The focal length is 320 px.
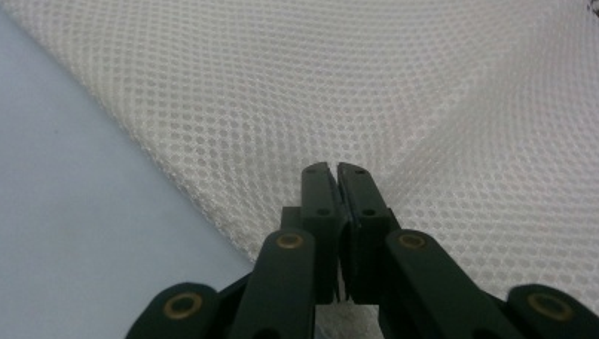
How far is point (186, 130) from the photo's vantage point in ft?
0.36

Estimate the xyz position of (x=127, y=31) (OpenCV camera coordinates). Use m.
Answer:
(-0.074, -0.059, 0.137)

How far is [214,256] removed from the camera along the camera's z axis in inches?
3.92

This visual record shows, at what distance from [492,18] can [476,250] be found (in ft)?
0.45

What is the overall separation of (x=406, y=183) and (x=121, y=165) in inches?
4.23

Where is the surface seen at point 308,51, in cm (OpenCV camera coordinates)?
(0.4, -5.5, 14.9)

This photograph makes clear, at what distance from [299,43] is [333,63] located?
19mm

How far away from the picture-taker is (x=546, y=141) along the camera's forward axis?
13.9cm

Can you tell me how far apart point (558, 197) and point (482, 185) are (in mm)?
31

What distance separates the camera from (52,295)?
0.373ft

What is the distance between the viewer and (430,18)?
172mm

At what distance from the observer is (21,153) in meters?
0.13

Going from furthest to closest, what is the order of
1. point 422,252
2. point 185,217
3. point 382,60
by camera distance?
point 382,60, point 185,217, point 422,252

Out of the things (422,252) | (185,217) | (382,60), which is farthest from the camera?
(382,60)

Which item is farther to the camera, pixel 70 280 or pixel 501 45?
pixel 501 45

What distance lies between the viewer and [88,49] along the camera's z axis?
0.420ft

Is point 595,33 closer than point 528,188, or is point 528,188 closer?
point 528,188

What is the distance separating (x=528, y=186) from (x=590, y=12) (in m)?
0.14

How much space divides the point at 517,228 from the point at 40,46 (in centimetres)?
20.3

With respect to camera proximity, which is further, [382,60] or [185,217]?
[382,60]

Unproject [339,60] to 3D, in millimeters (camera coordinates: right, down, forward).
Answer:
(19, -51, 151)

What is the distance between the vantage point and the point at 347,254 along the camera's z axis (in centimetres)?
8.4

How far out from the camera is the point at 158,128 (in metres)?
0.11
